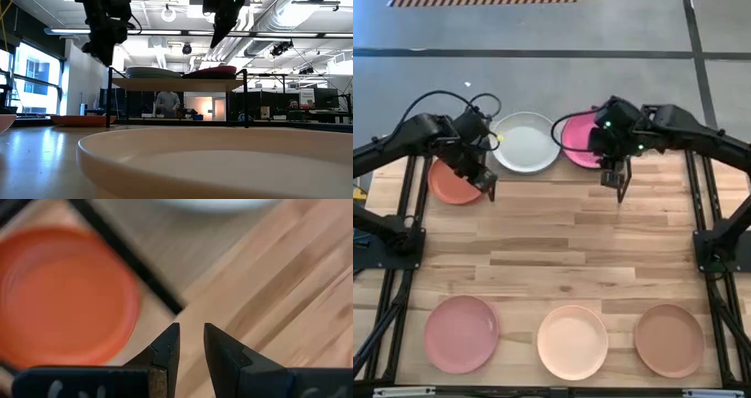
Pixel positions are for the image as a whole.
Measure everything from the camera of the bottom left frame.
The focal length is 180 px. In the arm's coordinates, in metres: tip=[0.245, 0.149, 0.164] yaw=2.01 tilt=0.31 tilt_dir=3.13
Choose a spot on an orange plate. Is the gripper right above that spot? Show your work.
Orange plate: at (60, 293)
Spot straight below the gripper: (168, 304)
Gap right in the image ≈ -0.155 m
Gap up in the image ≈ 0.018 m
Image right, in the arm's axes = (cos(yaw), sin(yaw)) = (cos(2.01), sin(2.01)) = (-0.425, 0.905)
Image up, in the arm's axes = (-sin(yaw), cos(yaw)) = (-0.905, -0.425)
Move = gap right · image right + gap up · image up = -0.155 · (-0.425, 0.905) + 0.018 · (-0.905, -0.425) = (0.050, -0.148) m
Goal = tip + move = (0.245, 0.149) + (0.050, -0.148) = (0.295, 0.001) m
Length of the move = √(0.050² + (-0.148)²) = 0.156 m
Lined up (within 0.02 m)? 0.156 ≥ 0.02, so no
